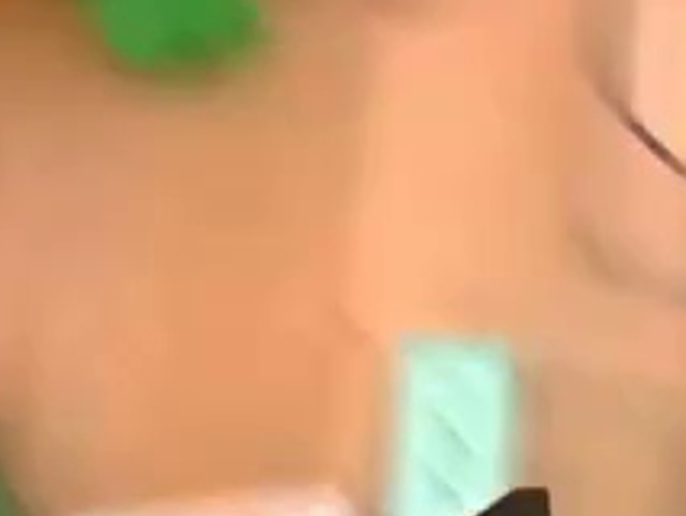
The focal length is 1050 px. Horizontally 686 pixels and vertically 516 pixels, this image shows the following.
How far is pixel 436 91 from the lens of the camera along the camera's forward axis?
315 mm

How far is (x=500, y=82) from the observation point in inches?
12.42

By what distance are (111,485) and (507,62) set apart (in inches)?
6.36

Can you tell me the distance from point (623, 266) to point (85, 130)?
153mm

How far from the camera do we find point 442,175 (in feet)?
1.010

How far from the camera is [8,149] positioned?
31.4 cm

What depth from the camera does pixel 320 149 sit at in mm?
311

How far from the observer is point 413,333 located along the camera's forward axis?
29.5cm

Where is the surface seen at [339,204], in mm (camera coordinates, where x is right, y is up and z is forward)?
(1, 15, 306)

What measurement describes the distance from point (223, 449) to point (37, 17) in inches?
5.16

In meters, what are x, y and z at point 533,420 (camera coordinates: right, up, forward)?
(0.052, -0.045, 0.287)

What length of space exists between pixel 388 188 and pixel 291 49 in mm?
49

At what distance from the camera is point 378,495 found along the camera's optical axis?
283 mm

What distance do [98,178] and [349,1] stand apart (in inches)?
3.43

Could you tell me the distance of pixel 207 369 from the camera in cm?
29.5

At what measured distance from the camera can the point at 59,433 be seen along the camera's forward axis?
292mm

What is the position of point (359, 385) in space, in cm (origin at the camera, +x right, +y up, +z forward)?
(0.5, -3.5, 29.2)

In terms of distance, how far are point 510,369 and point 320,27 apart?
11.6 cm
